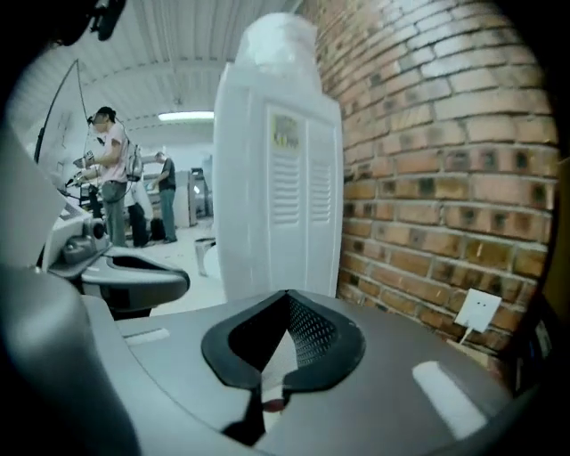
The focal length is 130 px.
Along the camera's viewing axis, the spot at (291, 304) is 9.3 cm out.
Looking through the camera, the spot at (208, 253) is about 104.7 cm away.
For the spot at (256, 289) versus the spot at (322, 306), closer to the camera is the spot at (322, 306).
The depth at the spot at (391, 166) is 29.9 cm.
The spot at (250, 282) has a depth from the camera of 22.1 cm.
